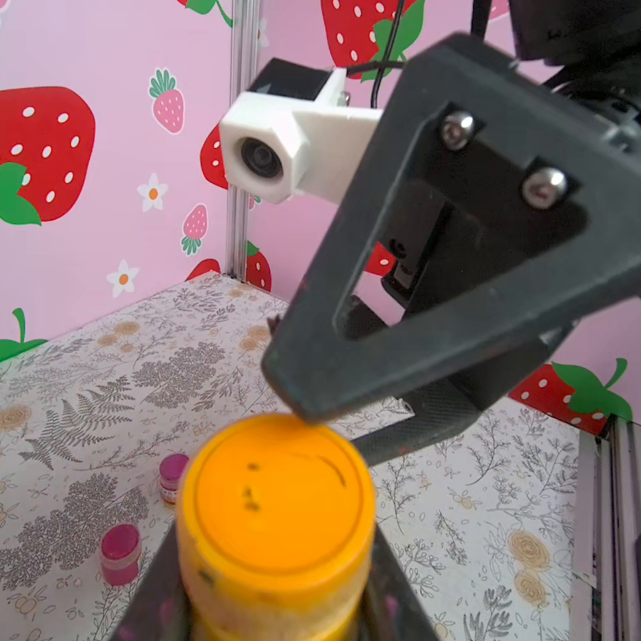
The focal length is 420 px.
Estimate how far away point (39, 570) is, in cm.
36.1
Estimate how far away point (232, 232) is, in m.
0.89
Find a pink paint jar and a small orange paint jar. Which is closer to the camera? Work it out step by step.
Pink paint jar: at (121, 543), depth ≈ 35.4 cm
Small orange paint jar: at (276, 499), depth ≈ 6.8 cm
Comparison: 6.8 < 35.4
Answer: small orange paint jar
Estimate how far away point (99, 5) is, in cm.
55.9
